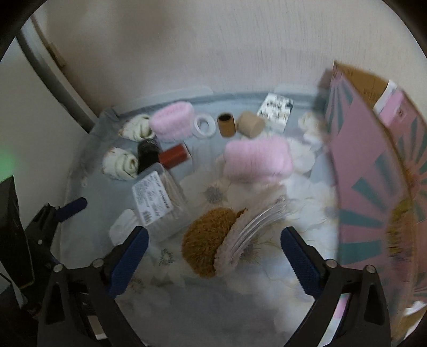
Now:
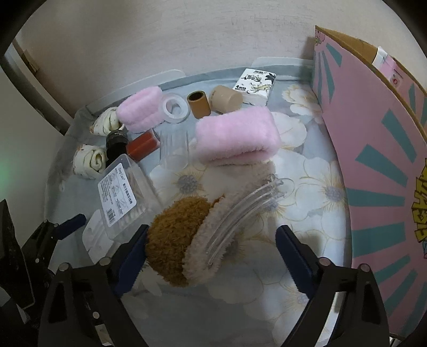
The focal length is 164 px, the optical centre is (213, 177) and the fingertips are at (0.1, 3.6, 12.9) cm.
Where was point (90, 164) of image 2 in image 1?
[123, 167]
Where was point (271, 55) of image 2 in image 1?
[292, 82]
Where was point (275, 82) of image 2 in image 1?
[293, 109]
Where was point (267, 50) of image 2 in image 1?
[289, 78]
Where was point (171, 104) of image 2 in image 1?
[200, 120]
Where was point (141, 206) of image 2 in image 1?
[177, 211]
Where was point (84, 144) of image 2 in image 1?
[114, 147]
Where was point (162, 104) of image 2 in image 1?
[193, 121]
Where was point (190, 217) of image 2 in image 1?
[222, 224]
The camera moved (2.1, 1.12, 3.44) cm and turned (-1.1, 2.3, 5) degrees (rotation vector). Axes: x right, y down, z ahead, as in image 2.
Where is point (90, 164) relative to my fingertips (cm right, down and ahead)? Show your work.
In image 1: (123, 167)
Lens distortion: too large to triangulate
Estimated depth ~ 17.1 cm
Right of the camera ~ -16.2 cm
Down from the camera ~ -1.7 cm
Offset = (right, down, depth) - fingertips = (-16.2, -1.7, 17.1) - (0.1, 3.6, 12.9) = (-16.3, -5.3, 4.2) cm
Would the fingertips close on that exact spot? no
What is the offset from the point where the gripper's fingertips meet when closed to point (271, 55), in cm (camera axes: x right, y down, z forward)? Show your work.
In image 1: (292, 82)
Lens distortion: too large to triangulate
Estimated depth ~ 17.9 cm
Right of the camera ~ 8.6 cm
Down from the camera ~ -17.8 cm
Offset = (right, down, depth) - fingertips = (8.6, -17.8, 17.9) - (0.1, 3.6, 12.9) = (8.5, -21.4, 5.0) cm
Would the fingertips close on that exact spot? no
